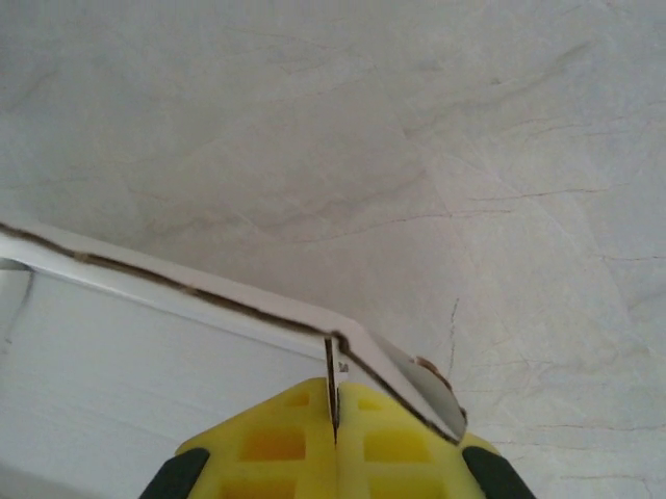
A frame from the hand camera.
[request] From this vantage point, how far off is point (528, 238), in centimetres? Round it.
[reply] 20 cm, roughly.
[request] Between point (528, 238) and point (164, 322), what's the distance, in centimetres? Round it.
[reply] They're about 20 cm apart.
[request] Distance of point (633, 271) from the lens, in centimetres? Round it.
[reply] About 20 cm from the camera.
[request] Between point (615, 200) and point (61, 225), how much farther out is the latter, in centimetres? Round it.
[reply] Roughly 4 cm.
[request] Depth reading at point (164, 322), in centimetres? Round it.
[reply] 22 cm, roughly.
[request] What's the camera depth reading for point (207, 158), in centimetres? Round it.
[reply] It's about 22 cm away.
[request] what is distance of point (82, 330) to the camera
Measure in centimetres. Round it.
[reply] Around 23 cm.
